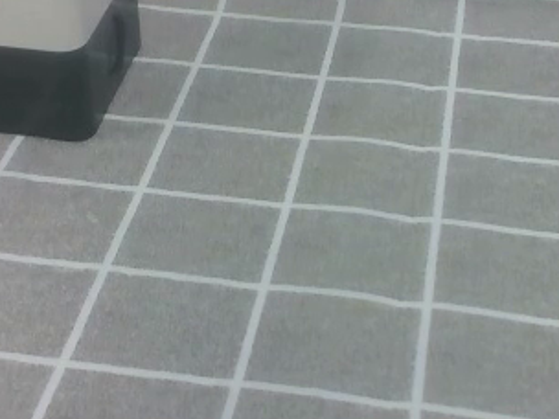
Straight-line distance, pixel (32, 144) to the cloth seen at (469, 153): 14.8 centimetres.
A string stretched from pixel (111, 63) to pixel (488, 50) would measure 14.3 centimetres.
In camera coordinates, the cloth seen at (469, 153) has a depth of 37.3 centimetres.
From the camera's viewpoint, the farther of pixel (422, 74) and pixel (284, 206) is pixel (422, 74).
